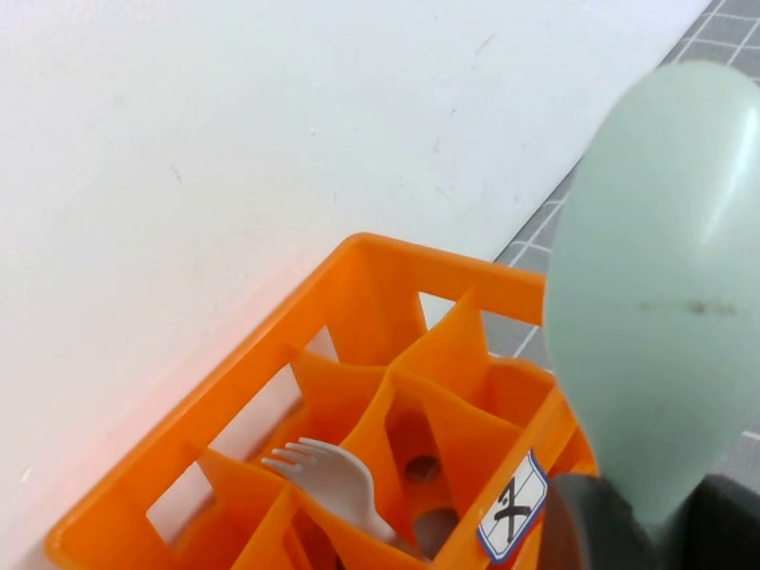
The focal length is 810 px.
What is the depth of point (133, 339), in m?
0.330
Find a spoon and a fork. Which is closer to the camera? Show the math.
Spoon: pixel (650, 327), depth: about 10.4 cm
Fork: pixel (326, 472), depth: about 30.4 cm
Compare the depths: 10.4 < 30.4
Closer: spoon
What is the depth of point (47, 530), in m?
0.323
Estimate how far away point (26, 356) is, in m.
0.295
